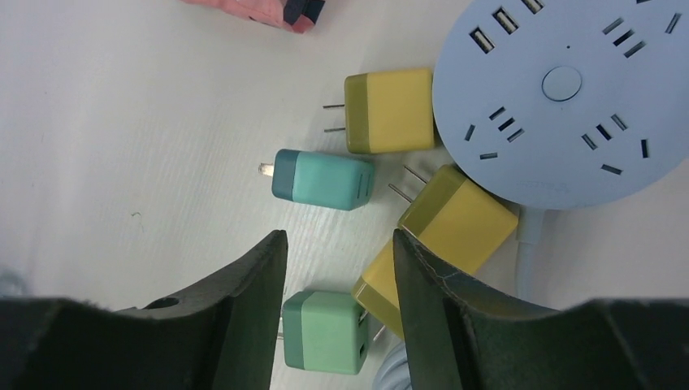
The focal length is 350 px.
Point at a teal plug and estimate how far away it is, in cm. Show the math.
Pixel: (319, 179)
Edge pixels: (311, 204), (320, 153)
Size in pixels = √((320 - 311)² + (204 - 153)²) = 52 px
True size ≈ 2.6 cm
Distance from the camera = focal length × true size / size in pixels = 350 × 2.6 / 52 = 17.5 cm
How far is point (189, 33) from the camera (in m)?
0.244
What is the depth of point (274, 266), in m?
0.118
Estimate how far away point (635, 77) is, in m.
0.138
